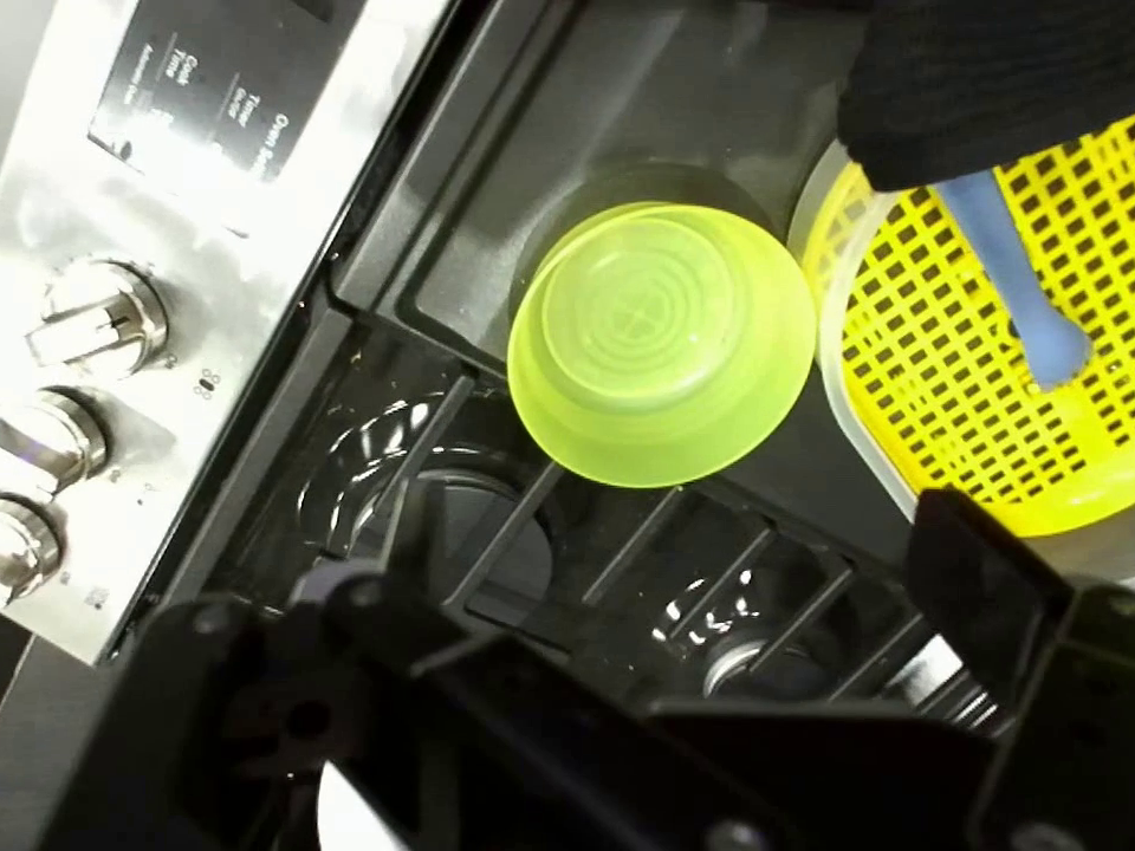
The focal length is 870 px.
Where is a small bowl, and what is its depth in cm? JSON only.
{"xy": [659, 344], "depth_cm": 37.0}
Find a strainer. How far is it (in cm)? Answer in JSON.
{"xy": [1126, 319], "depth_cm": 36.6}
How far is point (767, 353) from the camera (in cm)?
34.9
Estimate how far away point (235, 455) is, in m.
0.415
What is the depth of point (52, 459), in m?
0.382
